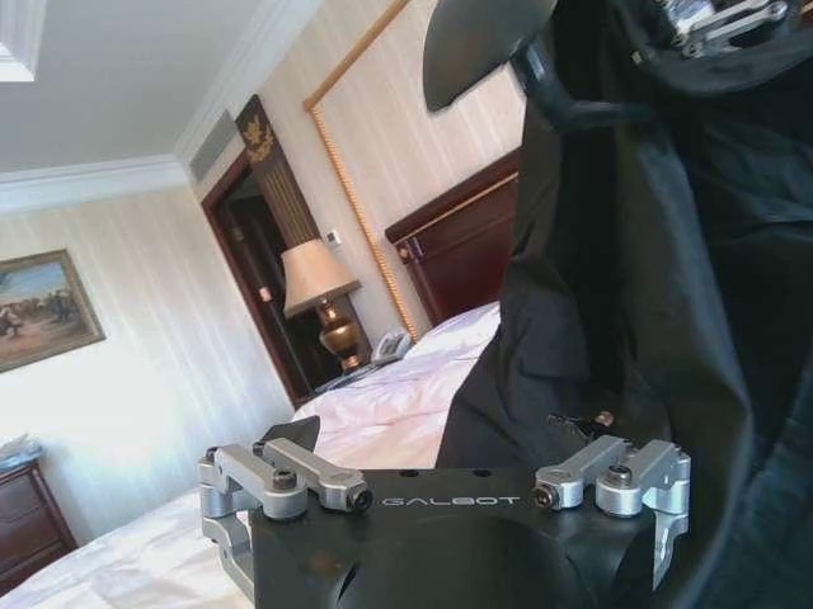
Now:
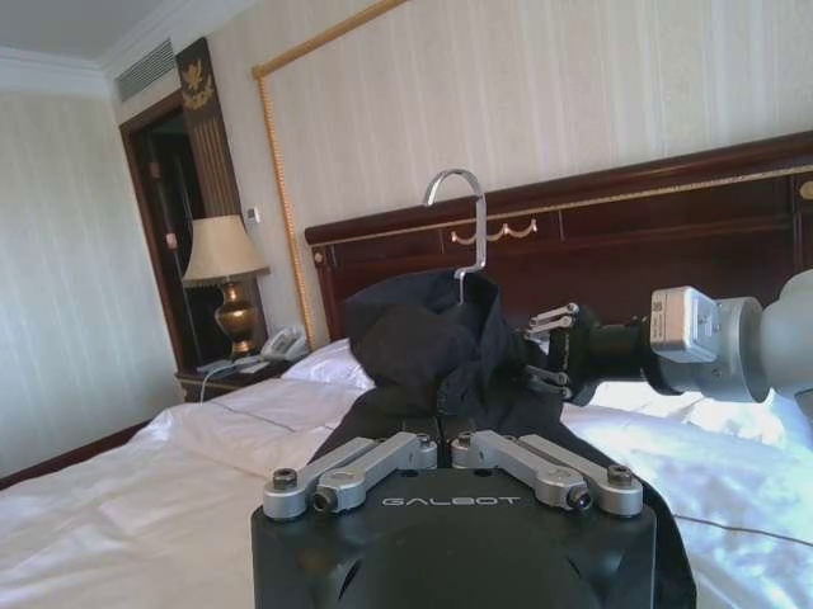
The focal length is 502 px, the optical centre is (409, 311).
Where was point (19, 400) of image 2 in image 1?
[168, 464]
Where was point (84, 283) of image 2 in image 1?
[200, 348]
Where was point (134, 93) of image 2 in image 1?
[207, 169]
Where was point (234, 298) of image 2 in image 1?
[334, 317]
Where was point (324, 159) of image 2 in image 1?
[386, 158]
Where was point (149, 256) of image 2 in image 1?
[248, 311]
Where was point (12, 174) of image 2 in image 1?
[125, 266]
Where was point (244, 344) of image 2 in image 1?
[353, 359]
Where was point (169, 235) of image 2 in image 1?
[262, 289]
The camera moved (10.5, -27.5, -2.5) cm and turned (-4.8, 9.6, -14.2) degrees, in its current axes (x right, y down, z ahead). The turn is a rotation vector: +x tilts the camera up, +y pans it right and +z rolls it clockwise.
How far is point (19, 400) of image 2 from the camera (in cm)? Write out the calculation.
Match in image 1: (168, 464)
Lens distortion: small
Without the rotation = (168, 464) rotated by (4.8, -9.6, 14.2) degrees = (32, 354)
Parallax in y = 354 - 400 = -46 px
Pixels from centre = 354 - 311 = 43 px
Depth = (focal length × move down - pixels from centre × move ahead) / parallax = (502 × (-27.5) - 43 × (-2.5)) / (-46) = (-13805 - (-107.5)) / (-46) = -13697.5 / (-46) = 297.8 cm
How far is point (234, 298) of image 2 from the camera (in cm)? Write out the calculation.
Match in image 1: (334, 317)
Lens distortion: small
Without the rotation = (334, 317) rotated by (4.8, -9.6, 14.2) degrees = (251, 244)
Parallax in y = 244 - 298 = -54 px
Pixels from centre = 244 - 311 = -67 px
Depth = (focal length × move down - pixels from centre × move ahead) / parallax = (502 × (-27.5) - (-67) × (-2.5)) / (-54) = (-13805 - 167.5) / (-54) = -13972.5 / (-54) = 258.8 cm
